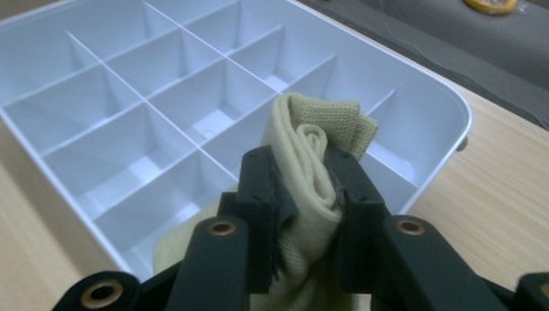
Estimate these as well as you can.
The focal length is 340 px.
white divided tray (x, y)	(31, 36)
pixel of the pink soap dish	not in frame
the spot at (56, 92) observed depth (meters)	0.249
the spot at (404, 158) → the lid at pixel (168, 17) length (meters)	not in view
